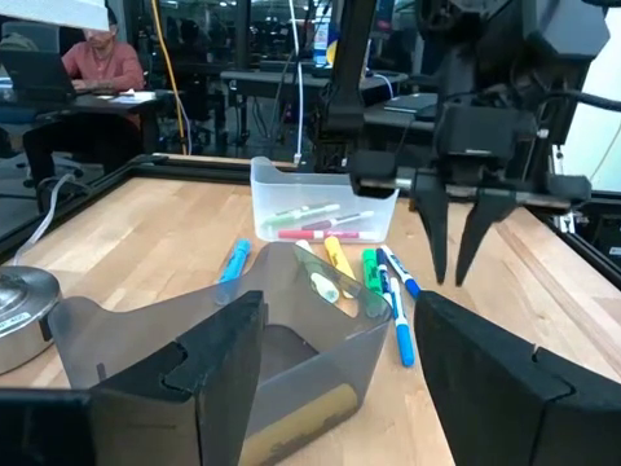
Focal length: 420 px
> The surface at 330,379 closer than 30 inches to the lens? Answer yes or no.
Yes.
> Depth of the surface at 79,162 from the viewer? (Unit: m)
2.675
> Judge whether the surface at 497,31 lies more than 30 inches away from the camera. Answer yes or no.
No.
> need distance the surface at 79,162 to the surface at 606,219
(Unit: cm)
283.7
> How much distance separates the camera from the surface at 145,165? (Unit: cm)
75.4
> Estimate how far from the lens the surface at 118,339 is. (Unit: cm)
31.9
